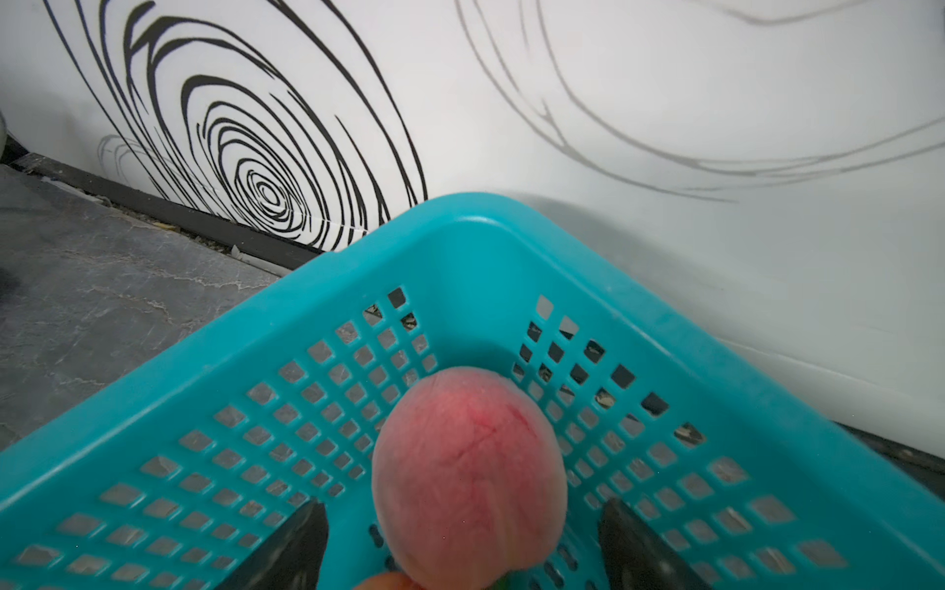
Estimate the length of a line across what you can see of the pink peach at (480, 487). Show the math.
Physical size ≈ 6.7 cm
Edge pixels: (372, 472), (567, 499)
Size in the image = sqrt((567 - 372)^2 + (499 - 472)^2) = 197 px
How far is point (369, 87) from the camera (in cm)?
17.9
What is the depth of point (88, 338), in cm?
23.4
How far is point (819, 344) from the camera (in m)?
0.169
